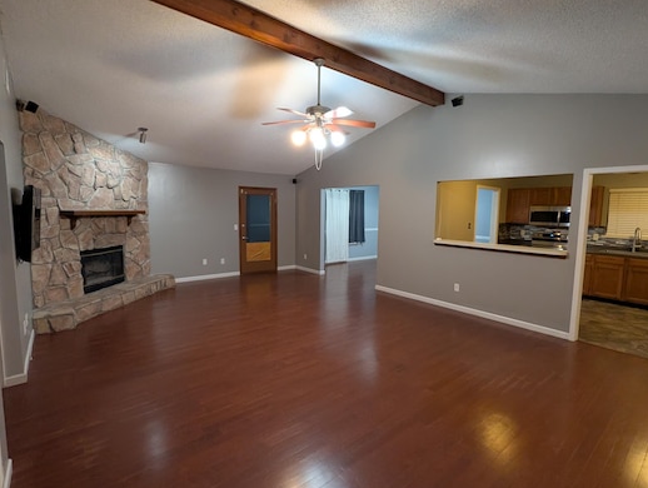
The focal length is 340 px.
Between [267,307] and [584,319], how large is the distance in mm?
4559

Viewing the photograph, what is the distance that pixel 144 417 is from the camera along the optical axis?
2.52 m

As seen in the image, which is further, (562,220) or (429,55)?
(562,220)

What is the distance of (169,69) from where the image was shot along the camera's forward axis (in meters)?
3.62

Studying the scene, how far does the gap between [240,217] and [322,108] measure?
14.7 feet

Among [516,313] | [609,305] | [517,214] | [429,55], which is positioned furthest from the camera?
[517,214]

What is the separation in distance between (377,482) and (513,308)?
343 cm

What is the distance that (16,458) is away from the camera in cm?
210

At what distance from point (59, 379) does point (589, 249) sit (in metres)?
7.40

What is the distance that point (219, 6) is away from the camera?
262 centimetres

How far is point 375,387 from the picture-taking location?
2.92 meters

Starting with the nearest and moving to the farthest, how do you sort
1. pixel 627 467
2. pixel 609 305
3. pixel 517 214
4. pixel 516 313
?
pixel 627 467, pixel 516 313, pixel 609 305, pixel 517 214

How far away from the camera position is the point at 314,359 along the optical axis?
11.3 feet

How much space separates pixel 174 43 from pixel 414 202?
3.90 metres

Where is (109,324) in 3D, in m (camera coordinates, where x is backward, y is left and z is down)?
(-4.45, 2.74, 1.03)

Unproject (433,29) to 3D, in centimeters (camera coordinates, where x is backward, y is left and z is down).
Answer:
(-259, -85, -165)

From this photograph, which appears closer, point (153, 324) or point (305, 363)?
point (305, 363)

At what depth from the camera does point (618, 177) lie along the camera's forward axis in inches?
223

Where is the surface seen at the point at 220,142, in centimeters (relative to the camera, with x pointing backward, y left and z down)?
(-574, 172, -171)

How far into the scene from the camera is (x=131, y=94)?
4088mm

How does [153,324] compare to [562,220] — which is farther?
[562,220]

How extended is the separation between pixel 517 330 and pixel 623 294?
244 centimetres

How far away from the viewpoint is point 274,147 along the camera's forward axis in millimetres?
6329
